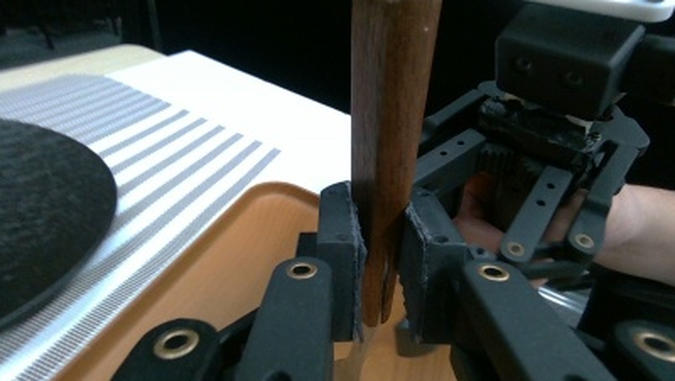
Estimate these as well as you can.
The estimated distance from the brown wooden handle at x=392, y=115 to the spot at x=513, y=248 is 76 millimeters.
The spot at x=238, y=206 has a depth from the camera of 297 millimeters.
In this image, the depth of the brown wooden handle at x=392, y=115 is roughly 77 millimeters.
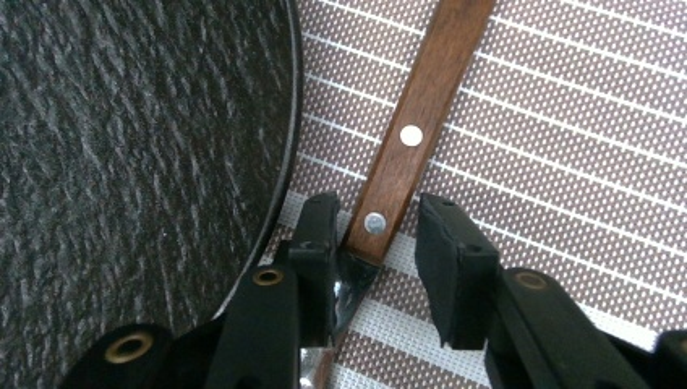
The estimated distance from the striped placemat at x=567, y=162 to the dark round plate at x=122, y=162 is 138 millimeters.
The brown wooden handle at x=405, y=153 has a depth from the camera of 86 millimeters.
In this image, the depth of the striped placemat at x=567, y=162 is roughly 109 millimeters.
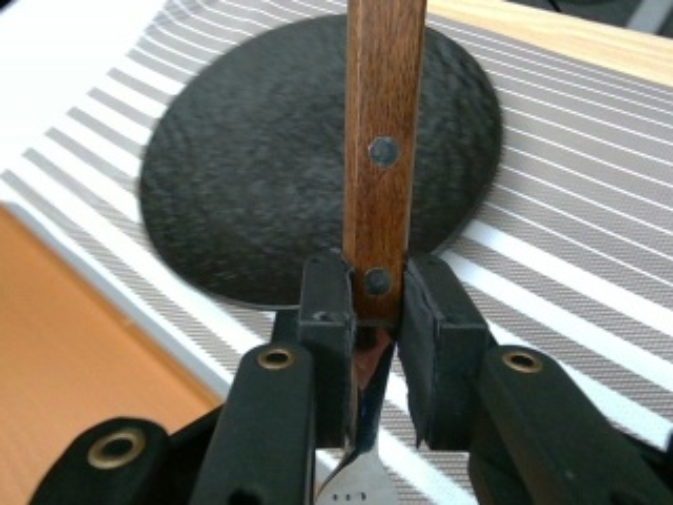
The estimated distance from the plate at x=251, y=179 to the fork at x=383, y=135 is 200 millimeters.
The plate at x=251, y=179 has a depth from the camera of 269 millimeters.
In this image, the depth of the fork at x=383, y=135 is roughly 79 millimeters.
